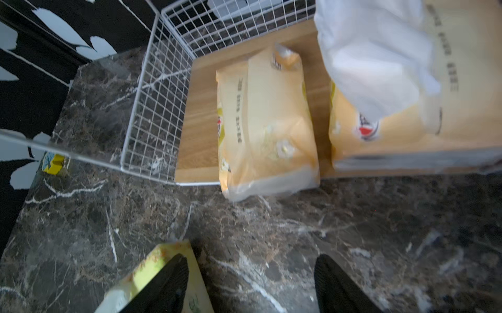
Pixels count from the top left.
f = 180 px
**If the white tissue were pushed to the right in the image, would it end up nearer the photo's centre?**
no

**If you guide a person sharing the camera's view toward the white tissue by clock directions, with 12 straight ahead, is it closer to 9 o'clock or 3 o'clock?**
3 o'clock

